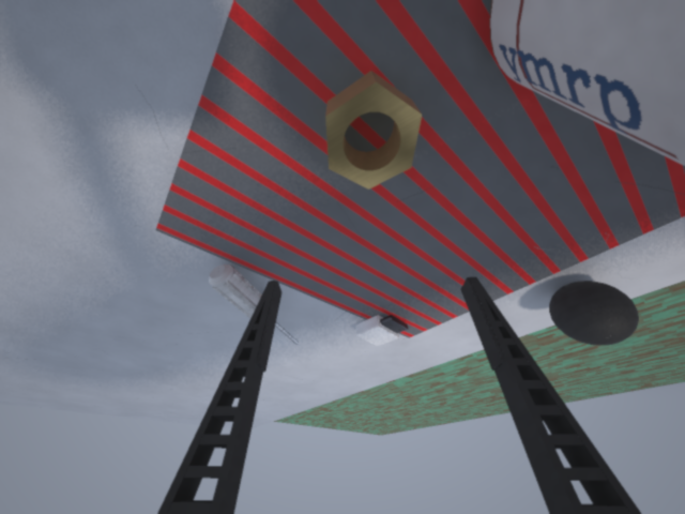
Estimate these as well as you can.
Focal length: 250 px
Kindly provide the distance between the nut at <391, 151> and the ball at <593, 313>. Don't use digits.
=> one hundred sixty-five millimetres
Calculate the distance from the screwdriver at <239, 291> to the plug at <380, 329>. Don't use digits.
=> one hundred fourteen millimetres
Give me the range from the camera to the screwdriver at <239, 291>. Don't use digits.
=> one hundred fifty-eight millimetres
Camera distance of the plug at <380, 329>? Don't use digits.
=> two hundred four millimetres
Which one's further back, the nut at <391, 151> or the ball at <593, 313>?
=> the ball
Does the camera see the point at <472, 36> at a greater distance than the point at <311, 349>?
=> no
